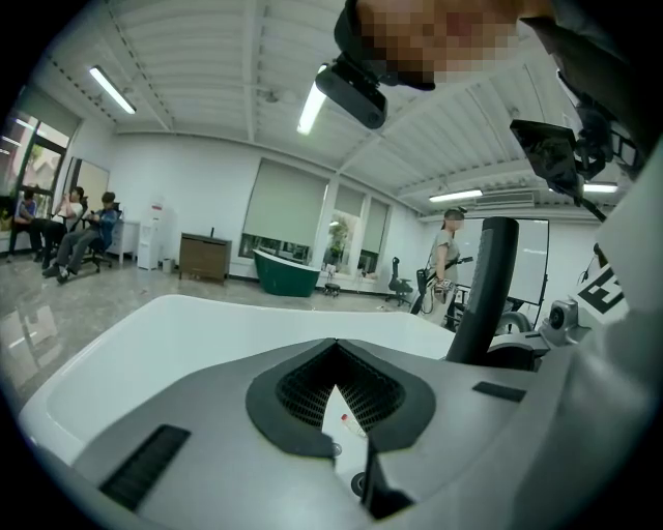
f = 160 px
**Question:** Which is farther out, point <343, 189> or point <210, 258>?
**Answer:** point <343, 189>

**Question:** How far is the dark green tub from where the picture was taken in meters?
**Answer:** 2.47 meters

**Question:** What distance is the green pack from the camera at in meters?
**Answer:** green pack not visible

